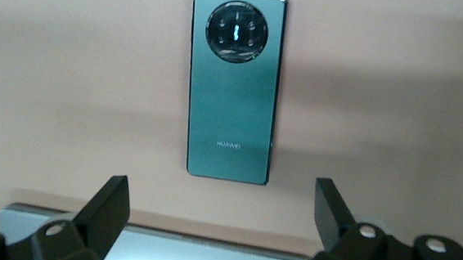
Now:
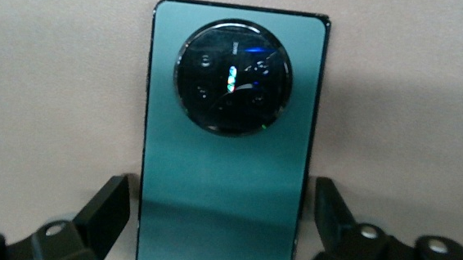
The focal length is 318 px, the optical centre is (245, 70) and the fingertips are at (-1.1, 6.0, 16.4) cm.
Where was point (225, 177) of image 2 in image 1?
[233, 89]
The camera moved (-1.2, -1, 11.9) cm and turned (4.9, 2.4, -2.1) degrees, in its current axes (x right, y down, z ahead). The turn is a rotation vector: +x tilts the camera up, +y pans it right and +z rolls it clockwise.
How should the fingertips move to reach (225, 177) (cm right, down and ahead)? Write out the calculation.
In image 1: (233, 89)
Lens distortion: small
Corrected for the turn = (233, 89) rotated by (-4.9, -2.4, 2.1) degrees = (218, 116)
Shift in y = 116 - 177 = -61 px
Pixels from centre = 116 - 70 = 46 px
Depth = (focal length · move down - pixels from centre · move ahead) / shift = (318 · (-1) - 46 · 11.9) / (-61) = (-318 - 547.4) / (-61) = -865.4 / (-61) = 14.2 cm
Right of the camera = (x - centre x) · depth / focal length = (225 - 245) · 14.2 / 318 = -0.9 cm
Down from the camera = (y - centre y) · depth / focal length = (177 - 70) · 14.2 / 318 = 4.8 cm
From the fingertips = (right, down, depth) - fingertips = (-0.9, 4.8, 14.2) - (-1.1, 6.0, 16.4) = (0.2, -1.2, -2.2) cm
Is that point where the fingertips would close? maybe
